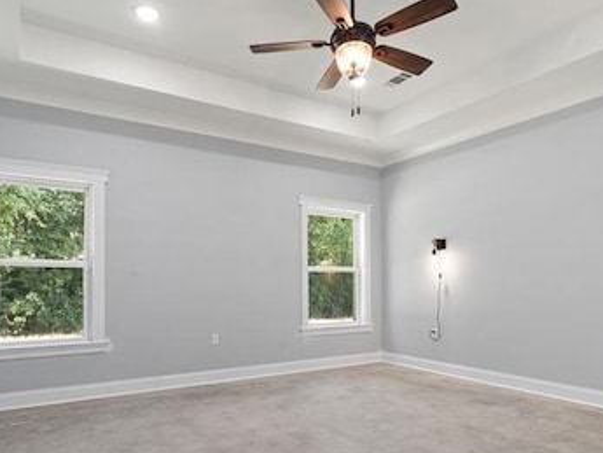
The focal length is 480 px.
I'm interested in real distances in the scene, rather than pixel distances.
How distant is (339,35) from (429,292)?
3.82 metres

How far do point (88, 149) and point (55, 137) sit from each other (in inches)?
11.9

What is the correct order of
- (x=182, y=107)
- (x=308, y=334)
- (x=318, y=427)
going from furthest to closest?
(x=308, y=334) → (x=182, y=107) → (x=318, y=427)

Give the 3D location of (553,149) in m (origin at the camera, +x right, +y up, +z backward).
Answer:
(2.56, 0.76, -4.92)

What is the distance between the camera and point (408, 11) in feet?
10.0

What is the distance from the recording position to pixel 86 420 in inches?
154

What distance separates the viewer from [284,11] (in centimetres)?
400

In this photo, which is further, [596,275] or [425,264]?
[425,264]

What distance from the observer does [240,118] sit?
549cm

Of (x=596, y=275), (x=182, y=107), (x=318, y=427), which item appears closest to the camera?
(x=318, y=427)

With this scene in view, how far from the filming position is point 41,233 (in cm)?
481

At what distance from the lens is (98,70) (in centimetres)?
459

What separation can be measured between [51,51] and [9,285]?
2134mm

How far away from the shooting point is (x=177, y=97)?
4.95 meters

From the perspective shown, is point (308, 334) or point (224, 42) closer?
point (224, 42)

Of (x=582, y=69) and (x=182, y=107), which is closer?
(x=582, y=69)

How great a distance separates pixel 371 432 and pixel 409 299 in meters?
3.16

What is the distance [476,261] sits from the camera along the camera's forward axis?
18.2 feet

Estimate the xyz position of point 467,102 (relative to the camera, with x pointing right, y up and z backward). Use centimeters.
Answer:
(173, 125, -511)

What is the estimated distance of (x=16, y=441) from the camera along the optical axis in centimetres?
339

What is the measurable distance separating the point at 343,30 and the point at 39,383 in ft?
13.4

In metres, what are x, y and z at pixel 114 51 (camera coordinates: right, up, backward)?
(-1.68, 1.55, -4.68)

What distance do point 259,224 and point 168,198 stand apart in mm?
1135
